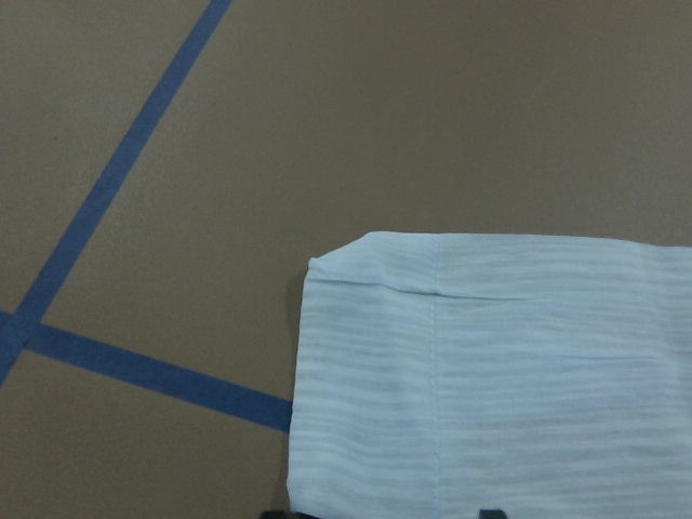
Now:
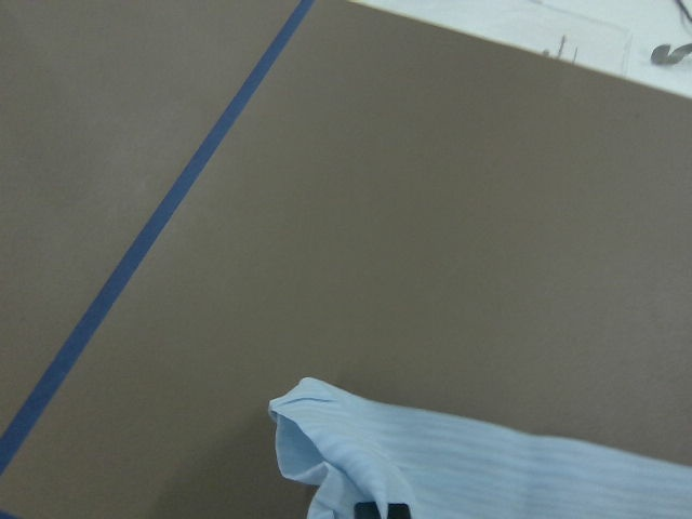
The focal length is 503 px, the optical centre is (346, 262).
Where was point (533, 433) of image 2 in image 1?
[661, 244]
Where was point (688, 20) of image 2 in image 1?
out of view
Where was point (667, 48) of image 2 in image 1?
out of view
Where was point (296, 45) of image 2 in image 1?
out of view
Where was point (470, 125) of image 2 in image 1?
out of view
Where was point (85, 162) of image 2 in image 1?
out of view
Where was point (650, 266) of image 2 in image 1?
out of view
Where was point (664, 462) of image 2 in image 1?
out of view
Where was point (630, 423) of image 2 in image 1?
out of view
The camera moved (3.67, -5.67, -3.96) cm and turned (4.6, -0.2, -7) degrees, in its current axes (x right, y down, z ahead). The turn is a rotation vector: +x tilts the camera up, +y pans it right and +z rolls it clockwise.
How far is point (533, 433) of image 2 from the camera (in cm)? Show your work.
Same point in image 1: (661, 244)
Lens distortion: small
Without the rotation = (661, 244) rotated by (-4.6, 0.2, 7) degrees = (662, 323)
Disparity in x = 662 - 533 = 129 px
Pixels from centre = 662 - 346 = 316 px
Depth = (focal length × move right - pixels from centre × move ahead) / disparity = (503 × 3.67 - 316 × (-3.96)) / 129 = (1846.01 - (-1251.36)) / 129 = 3097.37 / 129 = 24.0 cm
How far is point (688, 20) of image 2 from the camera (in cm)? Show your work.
Same point in image 1: out of view, so can't triangulate
Estimated depth ≈ 63.0 cm
